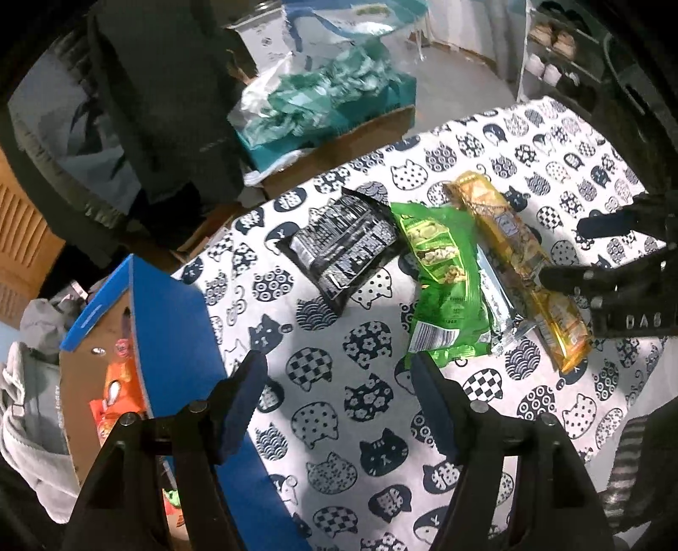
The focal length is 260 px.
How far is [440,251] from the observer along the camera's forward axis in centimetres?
17.0

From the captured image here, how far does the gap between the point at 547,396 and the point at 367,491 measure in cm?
17.4

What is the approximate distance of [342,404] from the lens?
190 mm

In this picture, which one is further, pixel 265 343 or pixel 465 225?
pixel 265 343

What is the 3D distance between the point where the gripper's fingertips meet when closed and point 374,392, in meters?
0.09

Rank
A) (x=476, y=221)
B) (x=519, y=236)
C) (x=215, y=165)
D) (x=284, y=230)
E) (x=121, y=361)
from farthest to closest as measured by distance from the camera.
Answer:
(x=215, y=165), (x=284, y=230), (x=476, y=221), (x=519, y=236), (x=121, y=361)

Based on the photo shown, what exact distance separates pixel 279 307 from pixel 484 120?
13.75 inches

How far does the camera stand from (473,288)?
165 mm

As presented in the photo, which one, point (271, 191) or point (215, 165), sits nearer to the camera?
point (215, 165)

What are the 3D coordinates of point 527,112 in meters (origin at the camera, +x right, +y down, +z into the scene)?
(0.285, -0.259, 0.243)

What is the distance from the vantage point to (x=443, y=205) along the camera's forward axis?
24.9 cm

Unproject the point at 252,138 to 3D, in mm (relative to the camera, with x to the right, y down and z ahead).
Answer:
(-138, -239, 357)

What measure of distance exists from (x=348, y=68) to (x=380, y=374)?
425 mm

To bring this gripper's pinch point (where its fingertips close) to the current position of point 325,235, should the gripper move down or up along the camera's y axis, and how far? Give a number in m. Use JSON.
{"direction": "up", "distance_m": 0.078}

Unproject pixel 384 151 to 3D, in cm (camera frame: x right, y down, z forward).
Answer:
(5.4, -15.4, 26.7)

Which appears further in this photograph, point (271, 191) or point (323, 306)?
point (271, 191)

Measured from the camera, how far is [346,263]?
21.8cm

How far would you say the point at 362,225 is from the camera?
8.89 inches

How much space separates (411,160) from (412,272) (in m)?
0.14

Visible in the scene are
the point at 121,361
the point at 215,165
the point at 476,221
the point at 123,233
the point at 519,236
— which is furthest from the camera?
the point at 123,233

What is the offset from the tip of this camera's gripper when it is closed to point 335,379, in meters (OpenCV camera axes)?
(-0.001, 0.041, 0.070)

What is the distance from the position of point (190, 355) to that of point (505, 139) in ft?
1.45

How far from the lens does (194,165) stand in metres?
0.32

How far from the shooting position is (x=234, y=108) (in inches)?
15.66

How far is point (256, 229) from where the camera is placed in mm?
270

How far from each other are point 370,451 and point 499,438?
146mm

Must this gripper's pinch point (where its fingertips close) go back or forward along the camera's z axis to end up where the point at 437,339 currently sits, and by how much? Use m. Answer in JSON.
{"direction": "forward", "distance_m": 0.044}
